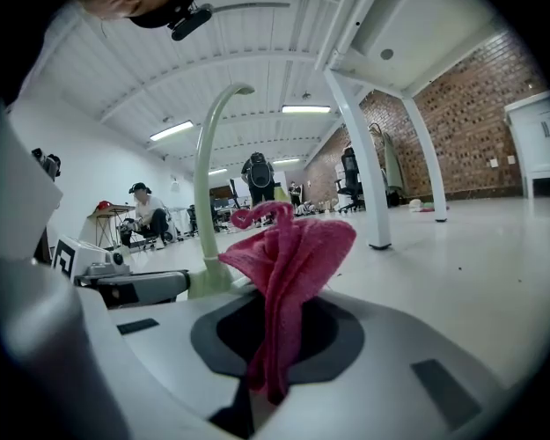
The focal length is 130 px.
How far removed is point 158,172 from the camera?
3339 mm

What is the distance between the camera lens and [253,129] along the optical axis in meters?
3.611

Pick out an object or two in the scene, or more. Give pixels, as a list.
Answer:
- brick wall (468, 116)

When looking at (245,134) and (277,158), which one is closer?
(245,134)

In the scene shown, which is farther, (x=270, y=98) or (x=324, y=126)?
(x=324, y=126)

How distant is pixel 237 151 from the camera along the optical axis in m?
4.771

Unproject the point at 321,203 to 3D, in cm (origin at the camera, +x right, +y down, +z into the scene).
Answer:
(197.8, -69.2, 541.7)

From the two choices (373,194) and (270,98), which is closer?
(373,194)

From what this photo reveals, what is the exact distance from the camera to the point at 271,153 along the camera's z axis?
5366mm

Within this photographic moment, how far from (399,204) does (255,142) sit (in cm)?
458.2

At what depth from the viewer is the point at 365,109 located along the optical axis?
2.059 meters

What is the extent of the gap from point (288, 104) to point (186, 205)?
485.8 centimetres

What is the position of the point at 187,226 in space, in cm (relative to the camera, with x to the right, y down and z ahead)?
(-340.5, 26.2, 467.4)

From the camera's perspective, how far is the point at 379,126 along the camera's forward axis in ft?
6.194

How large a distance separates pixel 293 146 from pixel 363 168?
5.467m

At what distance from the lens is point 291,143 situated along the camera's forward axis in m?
4.689

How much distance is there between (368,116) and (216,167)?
5.729 metres

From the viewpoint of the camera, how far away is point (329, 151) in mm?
4030
